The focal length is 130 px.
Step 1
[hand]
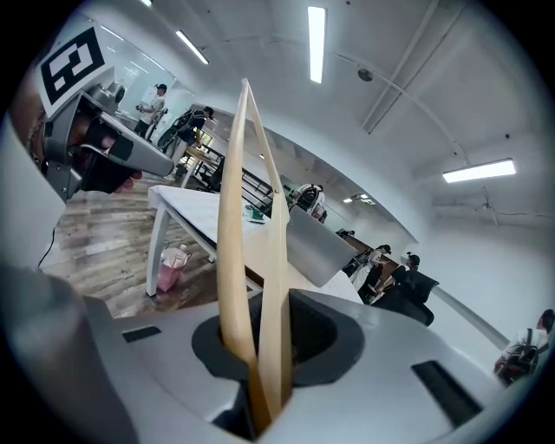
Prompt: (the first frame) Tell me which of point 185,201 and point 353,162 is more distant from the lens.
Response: Point 353,162

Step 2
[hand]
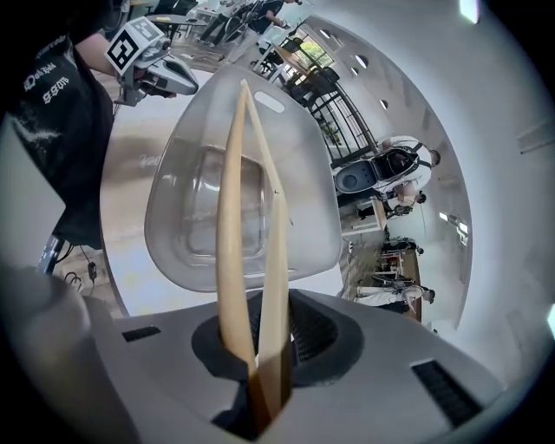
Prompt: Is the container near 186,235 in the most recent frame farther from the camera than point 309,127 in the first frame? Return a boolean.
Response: False

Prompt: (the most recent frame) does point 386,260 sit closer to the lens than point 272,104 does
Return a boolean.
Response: False

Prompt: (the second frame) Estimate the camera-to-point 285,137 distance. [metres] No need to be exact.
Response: 0.3 m

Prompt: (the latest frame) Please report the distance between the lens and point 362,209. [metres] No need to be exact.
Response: 3.2 m

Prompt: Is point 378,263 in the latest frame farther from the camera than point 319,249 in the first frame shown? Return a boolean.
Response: True

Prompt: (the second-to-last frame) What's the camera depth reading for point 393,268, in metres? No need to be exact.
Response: 2.9 m

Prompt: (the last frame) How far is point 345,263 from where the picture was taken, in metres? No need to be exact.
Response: 2.5 m

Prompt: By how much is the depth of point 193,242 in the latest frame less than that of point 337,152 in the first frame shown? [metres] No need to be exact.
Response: 2.5 m

